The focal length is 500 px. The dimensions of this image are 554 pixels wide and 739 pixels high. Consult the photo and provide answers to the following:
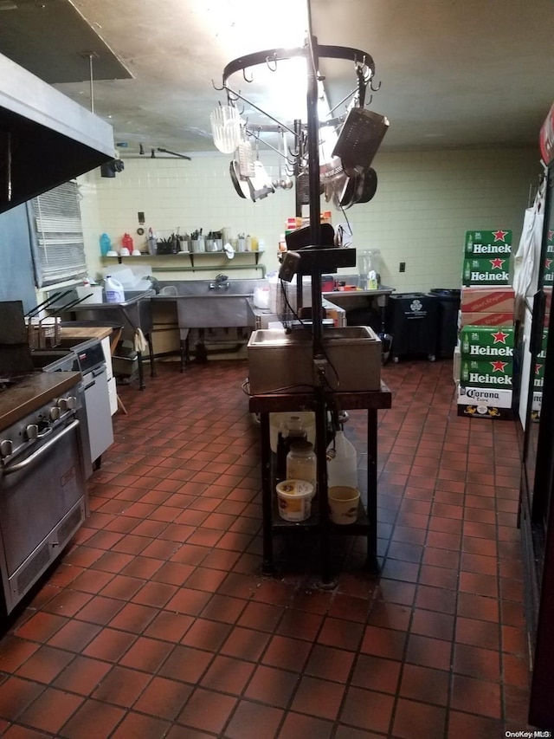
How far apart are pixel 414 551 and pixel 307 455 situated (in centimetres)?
64

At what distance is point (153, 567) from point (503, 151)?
5683mm

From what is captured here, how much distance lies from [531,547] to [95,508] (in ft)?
6.71

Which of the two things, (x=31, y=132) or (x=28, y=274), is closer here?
(x=31, y=132)

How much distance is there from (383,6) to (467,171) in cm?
388

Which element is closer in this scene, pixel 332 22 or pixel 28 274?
pixel 332 22

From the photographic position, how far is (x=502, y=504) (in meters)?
2.57

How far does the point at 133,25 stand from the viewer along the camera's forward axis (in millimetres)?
2363

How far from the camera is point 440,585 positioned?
1.99m

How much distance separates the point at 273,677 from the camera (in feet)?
5.21

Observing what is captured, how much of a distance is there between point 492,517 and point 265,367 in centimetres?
146

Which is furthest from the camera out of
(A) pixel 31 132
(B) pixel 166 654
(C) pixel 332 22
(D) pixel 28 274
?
(D) pixel 28 274

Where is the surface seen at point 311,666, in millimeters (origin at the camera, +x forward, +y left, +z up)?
(1626, -111, -967)

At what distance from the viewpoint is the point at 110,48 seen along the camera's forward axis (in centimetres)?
255

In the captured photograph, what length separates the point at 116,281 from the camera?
488 cm

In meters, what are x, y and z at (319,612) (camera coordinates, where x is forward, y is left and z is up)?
(1.86, -0.16, -0.90)

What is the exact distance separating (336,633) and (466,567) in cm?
67

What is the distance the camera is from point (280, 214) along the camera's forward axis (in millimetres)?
5629

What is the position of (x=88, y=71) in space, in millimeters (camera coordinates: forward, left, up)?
(2680, 1010, 1598)

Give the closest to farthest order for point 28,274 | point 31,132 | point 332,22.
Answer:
point 31,132 < point 332,22 < point 28,274

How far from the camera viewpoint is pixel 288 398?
1838mm

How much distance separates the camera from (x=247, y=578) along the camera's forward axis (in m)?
2.06

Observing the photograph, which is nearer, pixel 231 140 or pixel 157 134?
pixel 231 140
